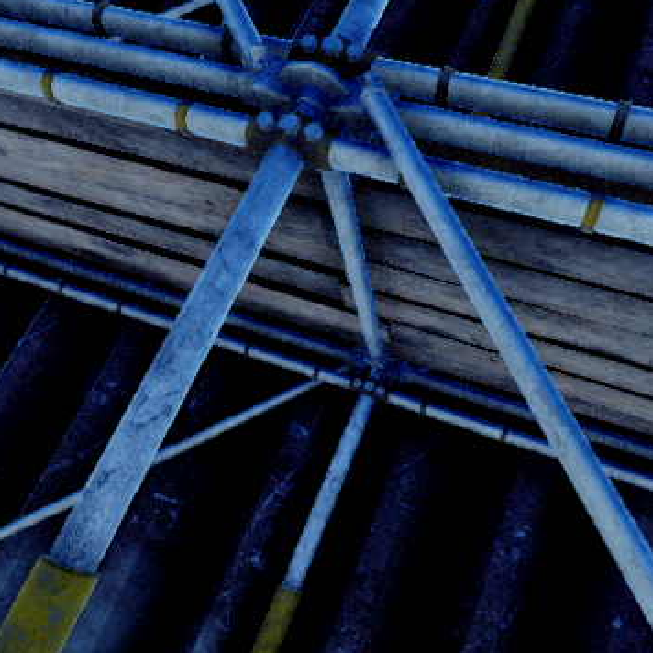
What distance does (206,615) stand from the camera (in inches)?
93.6

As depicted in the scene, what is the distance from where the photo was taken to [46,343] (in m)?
3.10

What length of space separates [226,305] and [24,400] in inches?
93.4

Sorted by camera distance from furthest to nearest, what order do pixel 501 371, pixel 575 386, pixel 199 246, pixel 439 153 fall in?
pixel 199 246
pixel 501 371
pixel 575 386
pixel 439 153

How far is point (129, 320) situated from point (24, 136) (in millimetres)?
1191

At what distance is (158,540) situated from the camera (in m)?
2.58

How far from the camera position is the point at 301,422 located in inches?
105

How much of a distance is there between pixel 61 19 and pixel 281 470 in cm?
179

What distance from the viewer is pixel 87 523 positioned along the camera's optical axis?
0.92 meters

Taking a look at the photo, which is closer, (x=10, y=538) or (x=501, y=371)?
(x=501, y=371)

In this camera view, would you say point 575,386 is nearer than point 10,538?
Yes

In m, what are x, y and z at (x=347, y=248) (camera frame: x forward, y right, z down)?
(1.72, 0.07, -0.22)

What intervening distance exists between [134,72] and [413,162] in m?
0.74

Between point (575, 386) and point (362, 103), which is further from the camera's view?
point (575, 386)

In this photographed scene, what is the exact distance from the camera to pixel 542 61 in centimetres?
337

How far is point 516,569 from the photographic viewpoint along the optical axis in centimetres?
223

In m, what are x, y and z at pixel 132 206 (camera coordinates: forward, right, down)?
(2.27, -0.71, -0.44)

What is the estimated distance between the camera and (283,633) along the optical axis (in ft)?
7.13

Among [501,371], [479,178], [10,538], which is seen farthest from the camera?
[10,538]

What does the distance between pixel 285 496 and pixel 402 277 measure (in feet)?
3.91

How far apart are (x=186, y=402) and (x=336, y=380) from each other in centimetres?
78

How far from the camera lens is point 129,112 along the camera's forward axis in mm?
1341

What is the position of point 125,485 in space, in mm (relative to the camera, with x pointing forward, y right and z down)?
(953, -318, 256)
